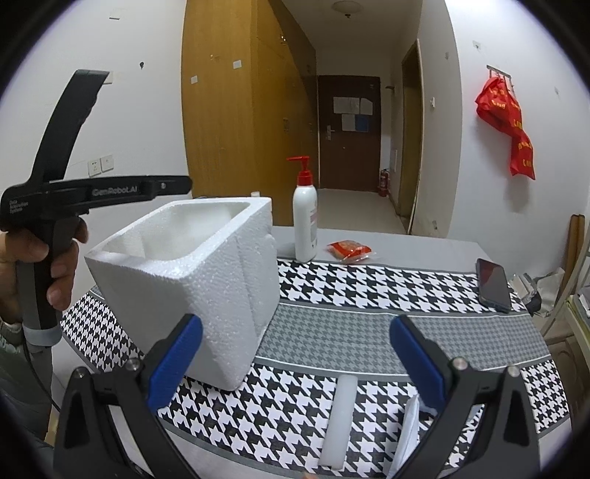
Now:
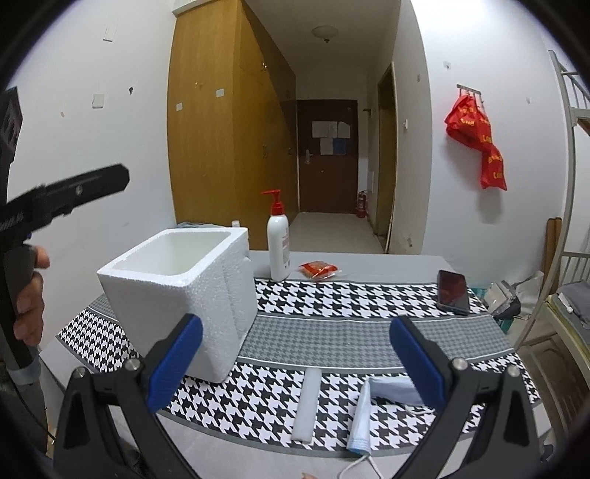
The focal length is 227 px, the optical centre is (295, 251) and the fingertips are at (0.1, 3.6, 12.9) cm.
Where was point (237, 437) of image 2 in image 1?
[252, 460]
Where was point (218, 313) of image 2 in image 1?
[230, 309]
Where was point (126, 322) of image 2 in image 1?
[120, 316]
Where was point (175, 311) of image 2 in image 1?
[174, 307]
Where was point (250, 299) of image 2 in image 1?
[271, 286]
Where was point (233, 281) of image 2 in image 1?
[251, 266]
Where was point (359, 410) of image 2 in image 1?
[407, 430]
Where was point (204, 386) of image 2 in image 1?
[213, 393]
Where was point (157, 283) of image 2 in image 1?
[148, 273]
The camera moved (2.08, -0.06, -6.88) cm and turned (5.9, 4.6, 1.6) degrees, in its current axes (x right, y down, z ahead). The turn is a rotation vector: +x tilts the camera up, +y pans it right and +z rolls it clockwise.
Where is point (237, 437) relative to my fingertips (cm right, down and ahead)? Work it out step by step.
Same point in image 1: (252, 460)
Lens distortion: too large to triangulate
Depth ≈ 18.6 cm
Right of the camera ≈ -6.6 cm
Down from the camera ≈ 21.3 cm
Offset = (right, down, depth) - fingertips = (-6.6, 21.3, 18.6) - (0.1, 3.6, 12.9) = (-6.7, 17.7, 5.7) cm
Between the fingers? no
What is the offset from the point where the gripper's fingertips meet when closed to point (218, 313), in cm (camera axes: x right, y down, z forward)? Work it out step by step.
Same point in image 1: (230, 309)
Lens distortion: too large to triangulate
Depth ≈ 25.0 cm
Right of the camera ≈ -9.1 cm
Down from the camera ≈ 7.4 cm
Offset = (right, down, depth) - fingertips = (-9.1, 7.4, 25.0) - (0.1, 3.6, 12.9) = (-9.2, 3.8, 12.1) cm
Between the fingers? no
